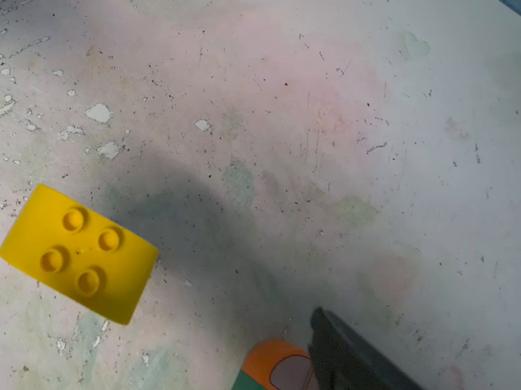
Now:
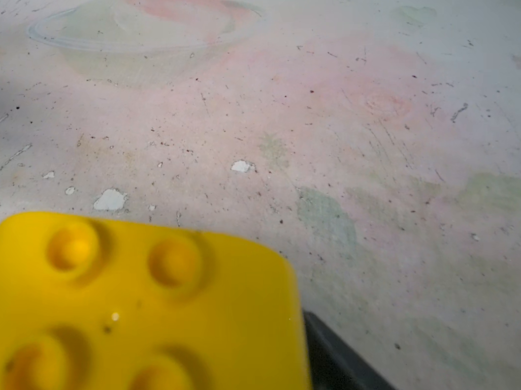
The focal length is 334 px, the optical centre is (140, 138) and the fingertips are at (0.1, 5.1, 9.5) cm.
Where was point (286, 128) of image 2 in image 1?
[249, 108]
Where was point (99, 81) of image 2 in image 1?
out of view
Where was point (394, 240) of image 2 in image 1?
[272, 215]
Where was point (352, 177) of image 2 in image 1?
[273, 165]
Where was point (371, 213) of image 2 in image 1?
[269, 194]
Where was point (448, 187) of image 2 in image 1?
[328, 197]
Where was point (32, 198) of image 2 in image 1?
[41, 87]
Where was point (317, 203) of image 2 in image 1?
[240, 173]
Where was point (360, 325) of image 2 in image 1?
[222, 254]
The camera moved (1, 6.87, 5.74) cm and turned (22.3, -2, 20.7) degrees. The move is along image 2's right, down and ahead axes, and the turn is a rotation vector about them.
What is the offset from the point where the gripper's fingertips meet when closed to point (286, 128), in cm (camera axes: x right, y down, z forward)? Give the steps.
Same point in image 1: (249, 108)
Lens distortion: small
Corrected for the turn = (249, 108) rotated by (-22.3, 2, -20.7) degrees = (270, 197)
Parallax in y = 197 - 128 = 69 px
Pixels from centre = 197 - 138 = 59 px
Depth = (focal length × move down - pixels from centre × move ahead) / parallax = (334 × 6.87 - 59 × 5.74) / 69 = (2294.58 - 338.66) / 69 = 1955.92 / 69 = 28.3 cm
Right of the camera = (x - centre x) × depth / focal length = (286 - 140) × 28.3 / 334 = 12.4 cm
Down from the camera = (y - centre y) × depth / focal length = (128 - 138) × 28.3 / 334 = -0.8 cm
From the fingertips = (right, down, depth) - fingertips = (12.4, -0.8, 28.3) - (0.1, 5.1, 9.5) = (12.3, -5.9, 18.8) cm
Would the fingertips close on that exact spot? no
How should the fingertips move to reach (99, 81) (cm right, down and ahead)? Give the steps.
Same point in image 1: out of view, so can't triangulate
Depth ≈ 33.3 cm
Right of the camera ≈ -4.1 cm
Down from the camera ≈ -5.3 cm
From the fingertips = (right, down, depth) - fingertips = (-4.1, -5.3, 33.3) - (0.1, 5.1, 9.5) = (-4.2, -10.4, 23.8) cm
Would the fingertips close on that exact spot? no
